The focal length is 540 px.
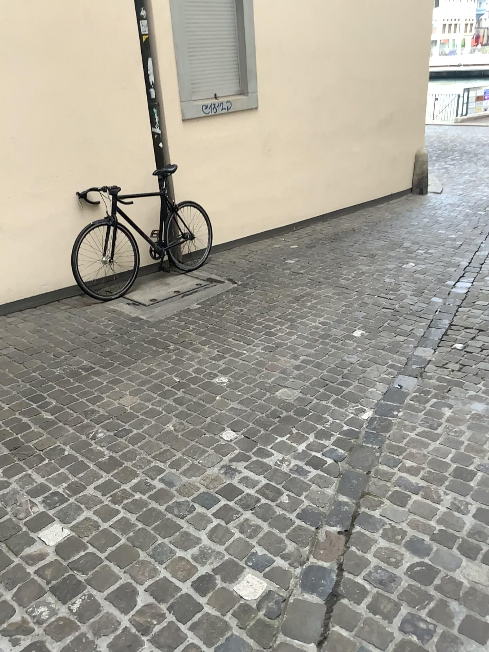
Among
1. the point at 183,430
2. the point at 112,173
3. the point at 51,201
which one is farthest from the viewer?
the point at 112,173

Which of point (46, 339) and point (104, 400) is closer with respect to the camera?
point (104, 400)

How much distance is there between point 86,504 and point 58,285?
2763mm

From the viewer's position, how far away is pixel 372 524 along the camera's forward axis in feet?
6.84

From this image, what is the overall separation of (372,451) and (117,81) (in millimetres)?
3706

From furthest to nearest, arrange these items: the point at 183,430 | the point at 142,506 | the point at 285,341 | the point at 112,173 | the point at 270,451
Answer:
the point at 112,173, the point at 285,341, the point at 183,430, the point at 270,451, the point at 142,506

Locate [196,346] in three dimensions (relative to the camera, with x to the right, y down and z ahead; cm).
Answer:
(-32, 19, 370)

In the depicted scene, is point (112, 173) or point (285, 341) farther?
point (112, 173)

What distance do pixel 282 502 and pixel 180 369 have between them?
4.45 feet

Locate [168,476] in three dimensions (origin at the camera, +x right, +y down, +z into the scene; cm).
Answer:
(-33, 69, 239)

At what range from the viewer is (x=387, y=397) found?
3004mm

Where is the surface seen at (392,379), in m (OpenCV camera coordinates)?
(0.88, 0.36, 3.20)

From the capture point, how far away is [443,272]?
4996 millimetres

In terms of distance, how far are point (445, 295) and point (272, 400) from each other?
2.20 m

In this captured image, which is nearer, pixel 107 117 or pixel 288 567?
pixel 288 567

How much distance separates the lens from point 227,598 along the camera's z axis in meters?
1.79

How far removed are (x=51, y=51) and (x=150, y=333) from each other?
7.40ft

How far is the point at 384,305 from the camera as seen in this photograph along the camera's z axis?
430 cm

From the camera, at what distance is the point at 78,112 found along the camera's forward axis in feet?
14.3

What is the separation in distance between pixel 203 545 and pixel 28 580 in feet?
2.01

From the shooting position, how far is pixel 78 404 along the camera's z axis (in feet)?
9.75

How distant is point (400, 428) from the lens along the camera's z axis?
8.87 feet

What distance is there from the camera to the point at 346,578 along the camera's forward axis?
6.08 ft
